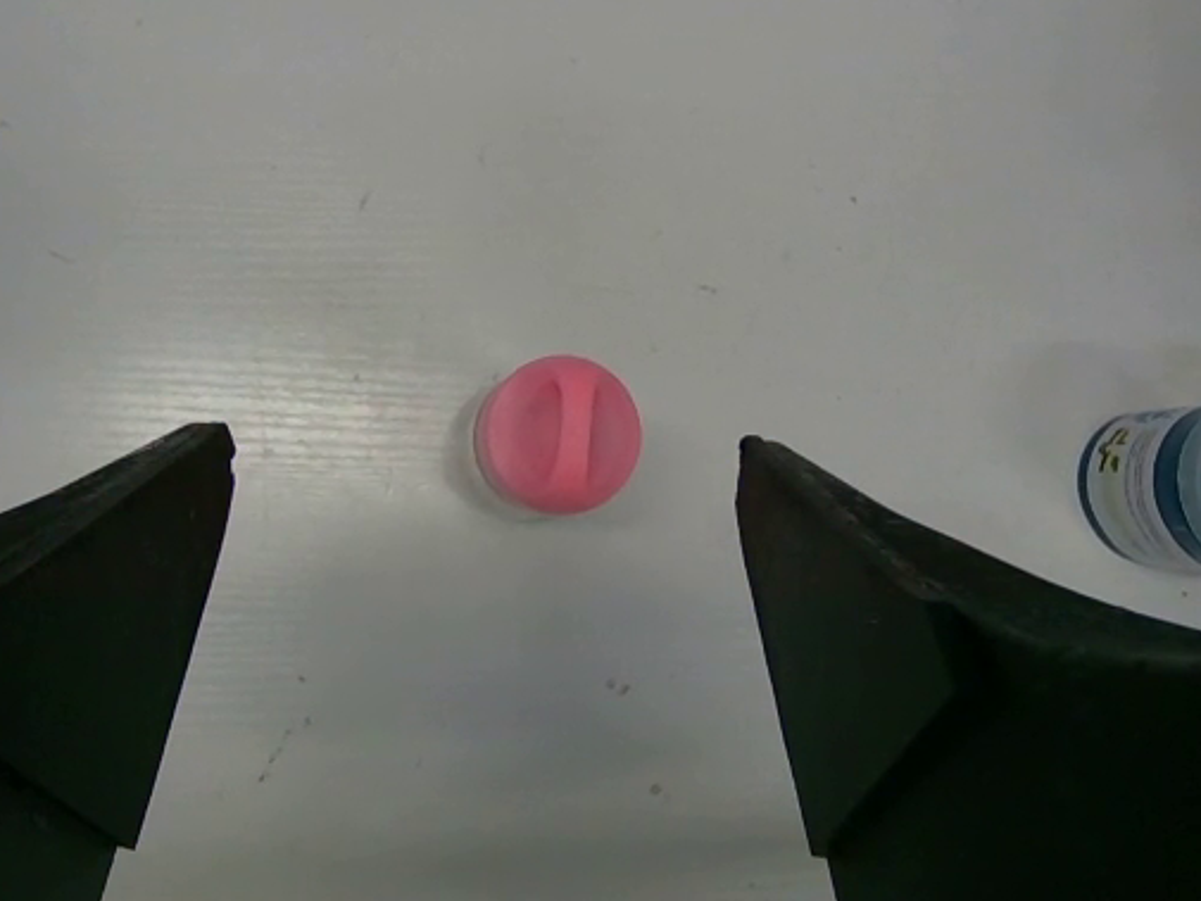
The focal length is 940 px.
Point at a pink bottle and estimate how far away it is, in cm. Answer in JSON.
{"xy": [560, 436], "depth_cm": 23.3}
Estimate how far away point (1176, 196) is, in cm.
41.6
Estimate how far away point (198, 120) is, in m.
0.36
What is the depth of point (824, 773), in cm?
10.6
